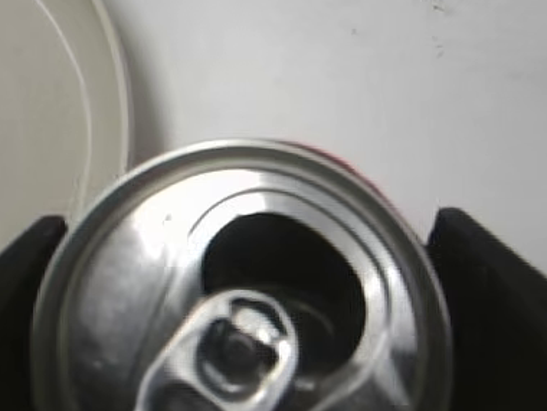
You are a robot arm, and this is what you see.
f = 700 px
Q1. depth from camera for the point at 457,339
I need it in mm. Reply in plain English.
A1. Looking through the camera, the point at 457,339 is about 109 mm away.

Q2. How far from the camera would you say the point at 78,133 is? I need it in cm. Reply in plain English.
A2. The point at 78,133 has a depth from the camera of 22.7 cm.

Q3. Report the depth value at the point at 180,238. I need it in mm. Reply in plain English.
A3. The distance between the lens and the point at 180,238 is 93 mm.

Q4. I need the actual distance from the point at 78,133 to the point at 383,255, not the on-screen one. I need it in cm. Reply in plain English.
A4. Going straight from the point at 78,133 to the point at 383,255 covers 15.7 cm.

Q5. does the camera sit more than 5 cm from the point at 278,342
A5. yes

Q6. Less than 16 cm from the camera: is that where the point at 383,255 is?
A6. yes

